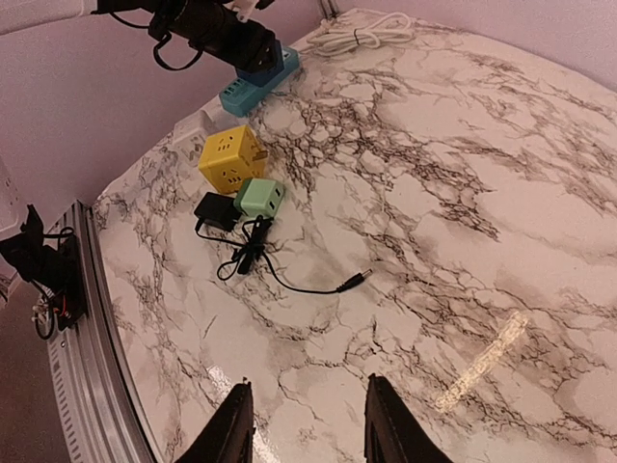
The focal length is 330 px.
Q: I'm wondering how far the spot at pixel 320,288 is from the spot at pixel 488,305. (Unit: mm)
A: 152 millimetres.
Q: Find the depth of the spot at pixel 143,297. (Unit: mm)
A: 382 millimetres.
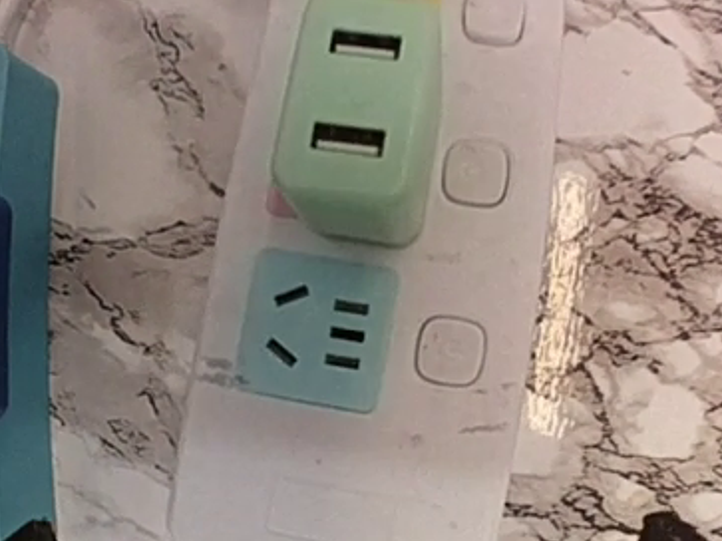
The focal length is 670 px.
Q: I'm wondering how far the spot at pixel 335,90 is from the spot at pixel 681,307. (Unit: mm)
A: 121 millimetres.
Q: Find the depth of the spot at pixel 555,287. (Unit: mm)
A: 180 millimetres.
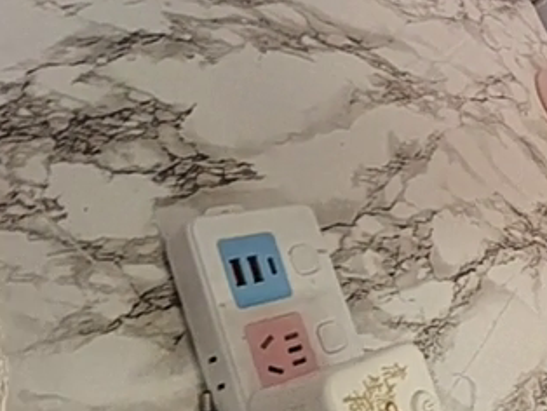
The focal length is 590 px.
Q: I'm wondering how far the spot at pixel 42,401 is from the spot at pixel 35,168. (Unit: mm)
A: 111 millimetres.
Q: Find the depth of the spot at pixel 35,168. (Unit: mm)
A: 270 millimetres.
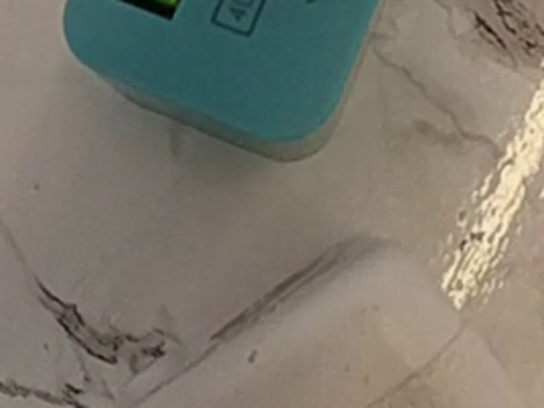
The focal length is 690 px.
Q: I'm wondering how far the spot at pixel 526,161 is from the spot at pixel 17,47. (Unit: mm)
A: 111 millimetres.
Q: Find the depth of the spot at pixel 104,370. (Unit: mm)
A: 138 millimetres.
